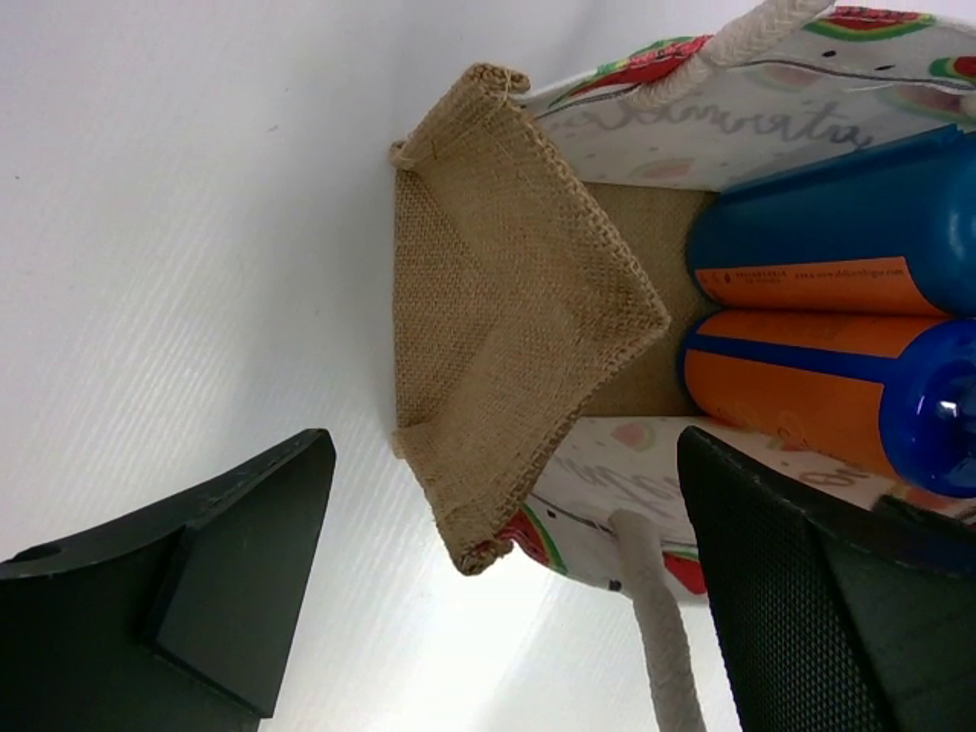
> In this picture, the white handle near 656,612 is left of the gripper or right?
right
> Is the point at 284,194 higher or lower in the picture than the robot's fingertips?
higher
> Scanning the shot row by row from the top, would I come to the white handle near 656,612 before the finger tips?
no
